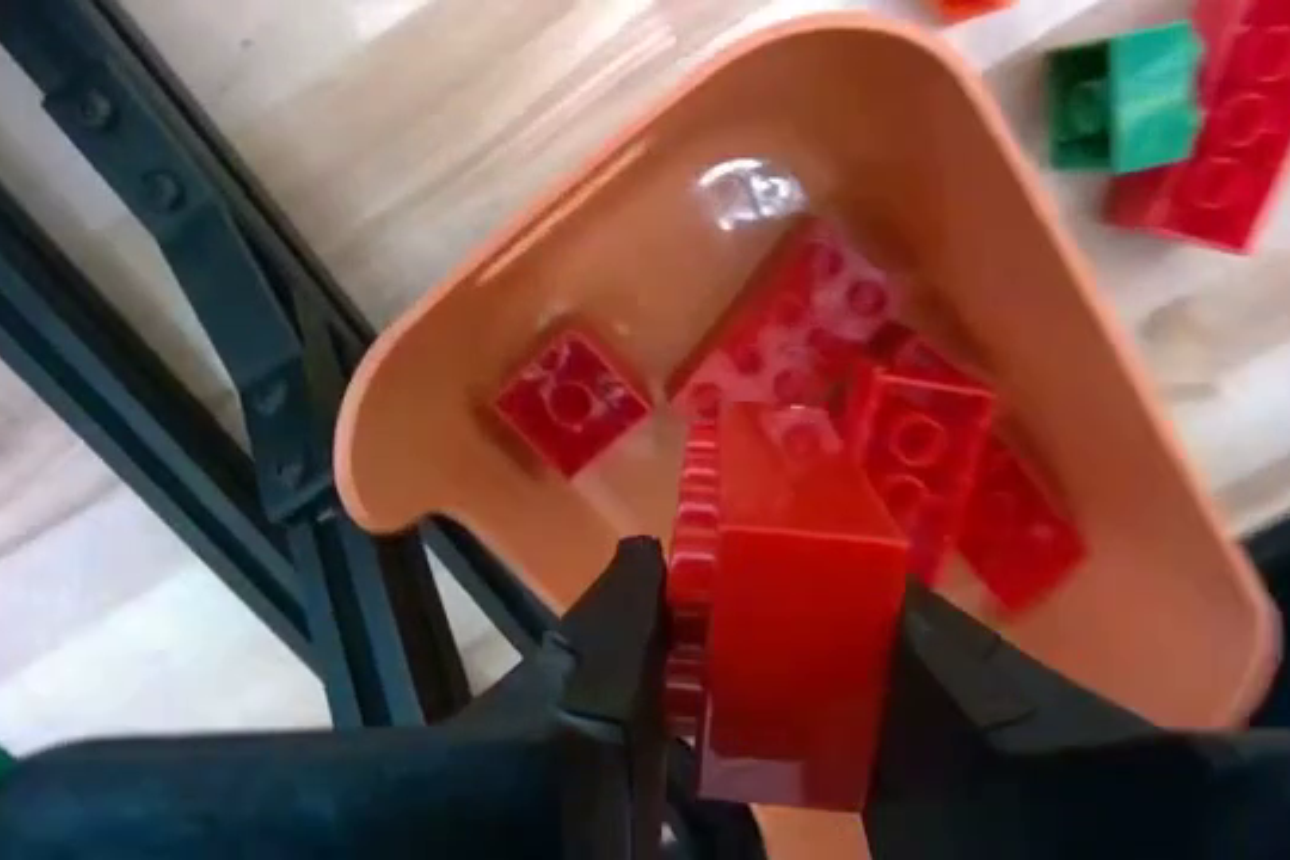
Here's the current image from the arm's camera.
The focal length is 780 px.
Q: If the photo were cut along a vertical line running between the red block seen at (x=572, y=402) and the glossy red studded brick seen at (x=1018, y=541), which piece would hold the glossy red studded brick seen at (x=1018, y=541), the left or right one?
A: right
Q: If a spotlight crossed the photo starting at the right edge, would it light the glossy red studded brick seen at (x=1018, y=541) before or after lighting the centre?
A: before
Q: Sweeping your gaze up the frame from its lower edge, which would you notice first, the red block seen at (x=572, y=402) or the glossy red studded brick seen at (x=1018, y=541)?
A: the glossy red studded brick
